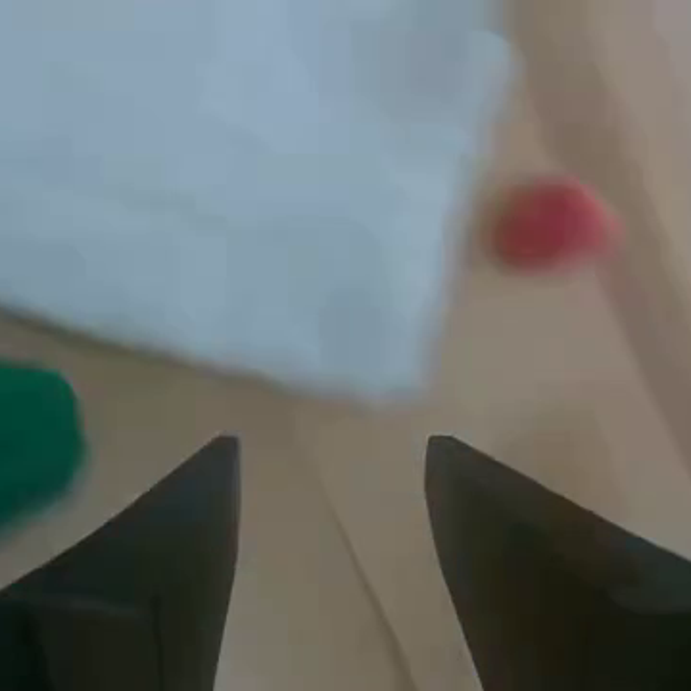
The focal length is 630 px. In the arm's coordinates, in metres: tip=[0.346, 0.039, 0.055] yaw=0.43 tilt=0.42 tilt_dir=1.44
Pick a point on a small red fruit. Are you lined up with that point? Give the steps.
Small red fruit: pixel (551, 223)
Where the gripper would land: (263, 411)
Gap right in the picture ≈ 0.078 m
Gap up in the picture ≈ 0.053 m
Picture right, in the arm's axes = (cos(yaw), sin(yaw)) = (cos(0.43), sin(0.43)) = (0.909, 0.417)
Picture up, in the arm's axes = (-sin(yaw), cos(yaw)) = (-0.417, 0.909)
Move = gap right × picture right + gap up × picture up = 0.078 × (0.909, 0.417) + 0.053 × (-0.417, 0.909) = (0.049, 0.081) m
New position = tip + move = (0.346, 0.039) + (0.049, 0.081) = (0.395, 0.120) m
Distance to move = √(0.049² + 0.081²) = 0.095 m
Lined up (within 0.02 m)? 0.095 ≥ 0.02, so no
